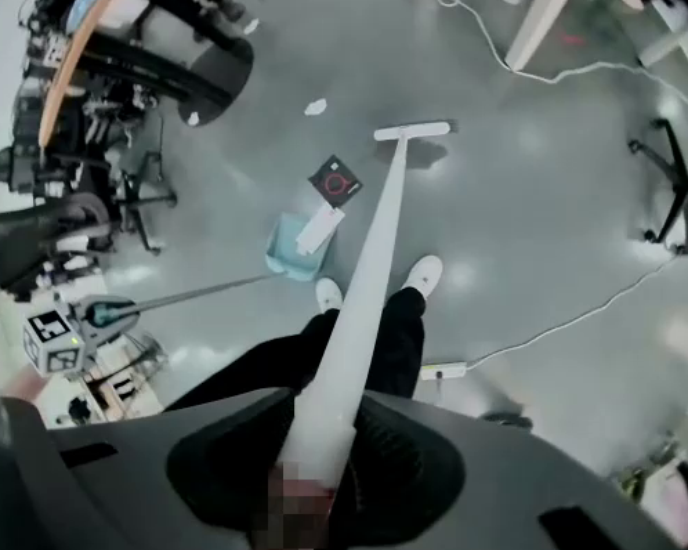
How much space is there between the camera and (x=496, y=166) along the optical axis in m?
0.648

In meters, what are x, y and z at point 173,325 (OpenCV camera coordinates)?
(-1.301, 0.384, 1.260)

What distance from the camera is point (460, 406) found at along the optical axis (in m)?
0.855

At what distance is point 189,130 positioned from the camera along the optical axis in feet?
2.947

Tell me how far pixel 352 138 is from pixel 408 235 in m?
0.432

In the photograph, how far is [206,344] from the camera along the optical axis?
118.8 cm

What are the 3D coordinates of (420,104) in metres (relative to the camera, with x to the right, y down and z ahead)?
(0.307, -0.643, 0.661)

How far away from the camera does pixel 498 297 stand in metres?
0.738

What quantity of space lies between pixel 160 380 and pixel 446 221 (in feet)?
9.123

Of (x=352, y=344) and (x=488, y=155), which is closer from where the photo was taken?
(x=352, y=344)

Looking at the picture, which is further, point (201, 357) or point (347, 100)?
point (201, 357)

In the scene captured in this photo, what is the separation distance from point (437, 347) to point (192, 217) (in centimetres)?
143.0

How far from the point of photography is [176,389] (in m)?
1.489

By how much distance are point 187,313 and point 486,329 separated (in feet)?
5.601

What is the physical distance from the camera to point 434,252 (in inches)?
30.19

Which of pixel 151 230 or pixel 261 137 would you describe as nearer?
pixel 261 137

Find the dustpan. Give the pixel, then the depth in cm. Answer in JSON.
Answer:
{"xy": [289, 245], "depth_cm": 89.3}

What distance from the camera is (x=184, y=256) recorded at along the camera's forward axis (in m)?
1.073
